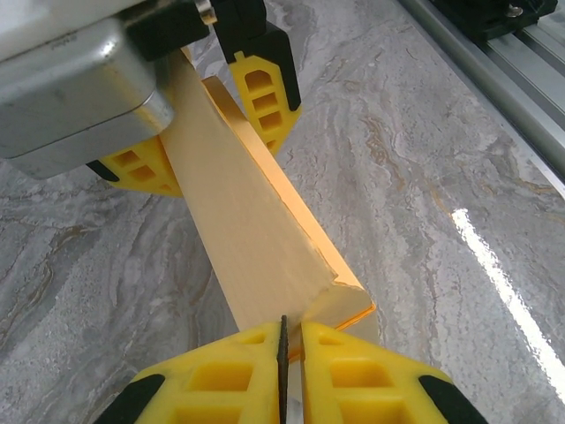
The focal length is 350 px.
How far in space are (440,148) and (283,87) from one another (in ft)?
0.48

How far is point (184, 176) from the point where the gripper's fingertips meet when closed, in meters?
0.09

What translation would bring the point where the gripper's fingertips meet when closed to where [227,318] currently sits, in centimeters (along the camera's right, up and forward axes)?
(-3.9, -3.2, 12.6)

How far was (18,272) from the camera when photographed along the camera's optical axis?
289 mm

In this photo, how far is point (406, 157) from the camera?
0.25 meters

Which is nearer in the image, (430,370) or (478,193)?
(430,370)

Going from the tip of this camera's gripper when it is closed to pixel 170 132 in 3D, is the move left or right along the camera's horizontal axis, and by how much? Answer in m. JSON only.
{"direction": "left", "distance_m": 0.053}

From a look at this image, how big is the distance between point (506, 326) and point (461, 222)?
6.4cm

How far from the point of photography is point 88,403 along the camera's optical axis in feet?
0.70

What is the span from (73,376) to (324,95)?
11.22 inches

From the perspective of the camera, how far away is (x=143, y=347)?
8.77 inches

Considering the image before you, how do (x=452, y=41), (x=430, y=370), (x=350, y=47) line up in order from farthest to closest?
(x=350, y=47)
(x=452, y=41)
(x=430, y=370)

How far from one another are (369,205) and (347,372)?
0.17m

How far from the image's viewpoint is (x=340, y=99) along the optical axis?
11.79 inches

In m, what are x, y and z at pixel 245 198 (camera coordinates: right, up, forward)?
(-0.014, 0.005, 0.116)

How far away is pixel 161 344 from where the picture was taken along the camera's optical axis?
8.69 inches

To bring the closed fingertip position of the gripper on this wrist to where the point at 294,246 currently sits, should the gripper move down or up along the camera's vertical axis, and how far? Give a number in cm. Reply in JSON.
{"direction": "up", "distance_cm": 2.5}

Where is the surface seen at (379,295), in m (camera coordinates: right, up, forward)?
(0.054, -0.048, 0.202)

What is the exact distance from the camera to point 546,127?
0.23m

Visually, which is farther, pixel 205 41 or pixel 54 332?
pixel 205 41

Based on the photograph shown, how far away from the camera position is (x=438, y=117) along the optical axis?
0.26 meters

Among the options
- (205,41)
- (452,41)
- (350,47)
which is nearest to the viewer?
(452,41)

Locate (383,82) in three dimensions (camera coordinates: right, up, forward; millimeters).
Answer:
(83, 112, 297)

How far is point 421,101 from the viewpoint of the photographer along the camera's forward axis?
0.901 feet

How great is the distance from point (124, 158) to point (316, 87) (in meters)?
0.21

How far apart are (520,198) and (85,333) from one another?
0.30 m

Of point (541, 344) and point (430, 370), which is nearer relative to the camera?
point (430, 370)
